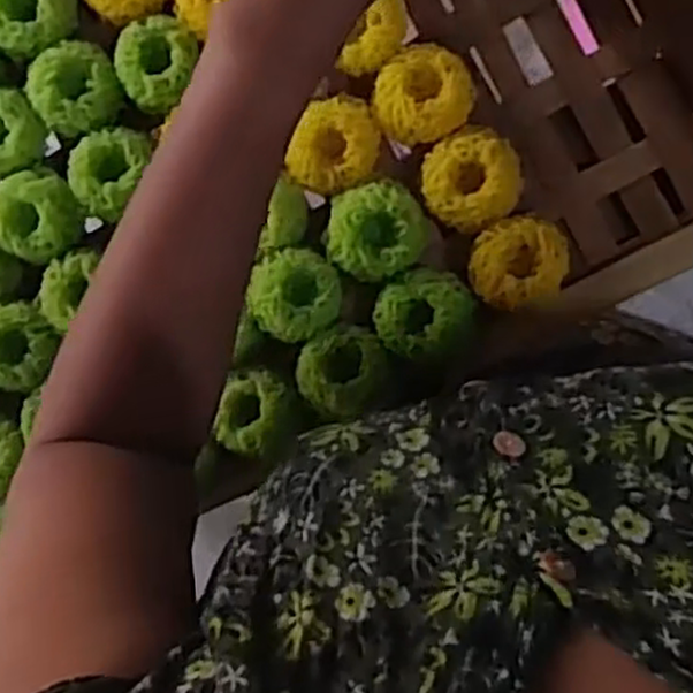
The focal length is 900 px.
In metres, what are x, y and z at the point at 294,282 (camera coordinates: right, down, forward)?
(-0.028, -0.034, 0.475)

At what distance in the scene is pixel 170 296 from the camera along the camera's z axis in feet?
1.265

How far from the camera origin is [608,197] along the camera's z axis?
0.481 m

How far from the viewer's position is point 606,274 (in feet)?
1.602

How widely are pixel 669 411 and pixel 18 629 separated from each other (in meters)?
0.258

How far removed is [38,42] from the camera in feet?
1.601

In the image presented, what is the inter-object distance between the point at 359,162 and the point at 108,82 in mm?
146

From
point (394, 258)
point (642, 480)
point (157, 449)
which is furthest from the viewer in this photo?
point (394, 258)

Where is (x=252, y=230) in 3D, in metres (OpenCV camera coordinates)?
(-0.044, -0.054, 0.415)

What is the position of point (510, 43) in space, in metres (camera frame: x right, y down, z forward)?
(0.088, -0.163, 0.484)

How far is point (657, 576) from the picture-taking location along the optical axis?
292mm

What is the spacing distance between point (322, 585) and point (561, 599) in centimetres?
7.8

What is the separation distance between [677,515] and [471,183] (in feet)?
0.739

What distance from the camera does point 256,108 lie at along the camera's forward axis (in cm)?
39.2

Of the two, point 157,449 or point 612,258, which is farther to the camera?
point 612,258

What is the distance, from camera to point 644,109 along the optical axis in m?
0.484

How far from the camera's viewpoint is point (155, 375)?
1.259 feet

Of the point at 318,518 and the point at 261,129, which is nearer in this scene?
the point at 318,518

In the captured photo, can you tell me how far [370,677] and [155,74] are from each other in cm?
34.0

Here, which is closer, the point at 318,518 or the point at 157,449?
the point at 318,518

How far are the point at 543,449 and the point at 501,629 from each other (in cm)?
9.1

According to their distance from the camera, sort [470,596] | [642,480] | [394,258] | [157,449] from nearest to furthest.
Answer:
[470,596] → [642,480] → [157,449] → [394,258]

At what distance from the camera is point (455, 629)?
0.278 metres
